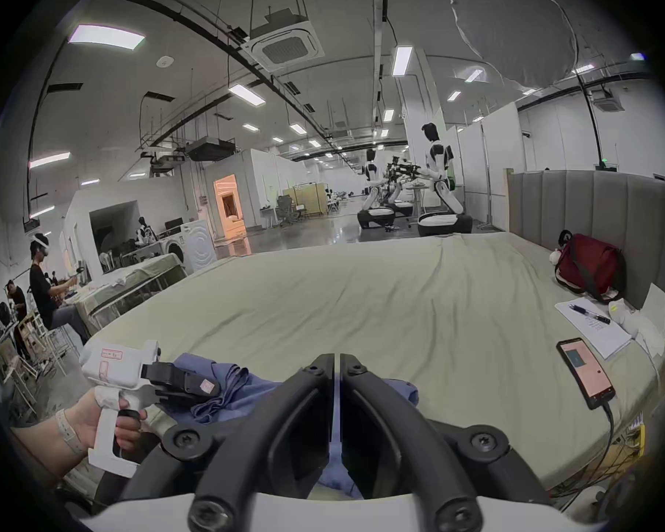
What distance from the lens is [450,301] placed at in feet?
1.499

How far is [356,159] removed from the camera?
746.2 cm

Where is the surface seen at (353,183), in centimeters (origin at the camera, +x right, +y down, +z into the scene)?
(77.0, -315.6, 750.1)

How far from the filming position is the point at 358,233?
3.880 metres

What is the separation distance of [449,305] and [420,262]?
0.313 metres

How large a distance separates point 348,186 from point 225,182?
474.2cm

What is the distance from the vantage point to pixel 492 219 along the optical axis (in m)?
2.609

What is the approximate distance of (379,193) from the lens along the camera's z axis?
13.033 ft

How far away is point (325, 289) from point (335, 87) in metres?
8.282

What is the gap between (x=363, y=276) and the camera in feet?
2.298

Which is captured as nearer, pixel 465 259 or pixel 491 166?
pixel 465 259

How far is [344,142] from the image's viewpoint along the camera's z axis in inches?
301.10

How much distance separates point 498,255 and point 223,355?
958 millimetres

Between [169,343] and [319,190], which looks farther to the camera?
[319,190]

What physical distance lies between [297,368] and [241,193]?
7768mm

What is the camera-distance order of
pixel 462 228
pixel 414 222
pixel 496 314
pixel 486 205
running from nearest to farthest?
pixel 496 314, pixel 462 228, pixel 486 205, pixel 414 222

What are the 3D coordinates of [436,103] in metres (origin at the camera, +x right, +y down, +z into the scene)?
(2.874, -4.572, 4.169)

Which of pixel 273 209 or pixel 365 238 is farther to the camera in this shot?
pixel 273 209

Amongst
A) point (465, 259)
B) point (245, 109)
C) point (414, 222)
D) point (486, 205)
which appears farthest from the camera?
point (245, 109)

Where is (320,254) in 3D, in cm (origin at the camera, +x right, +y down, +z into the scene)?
(-6.0, -5.7, 106.7)

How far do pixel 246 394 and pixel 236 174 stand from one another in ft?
26.149

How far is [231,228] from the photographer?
737.7 centimetres

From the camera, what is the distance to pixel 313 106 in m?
6.935
